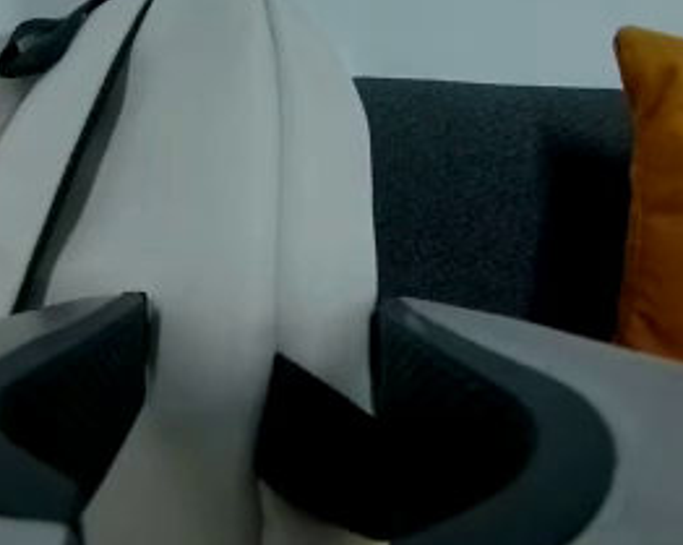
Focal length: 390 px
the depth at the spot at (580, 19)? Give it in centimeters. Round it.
~20 centimeters
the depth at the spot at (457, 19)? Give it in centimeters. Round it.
~22 centimeters
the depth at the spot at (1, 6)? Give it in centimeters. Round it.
~25 centimeters
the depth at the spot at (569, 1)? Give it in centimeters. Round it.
~20 centimeters
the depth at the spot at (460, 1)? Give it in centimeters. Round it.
~21 centimeters
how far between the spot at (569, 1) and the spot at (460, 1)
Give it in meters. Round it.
~0.07 meters
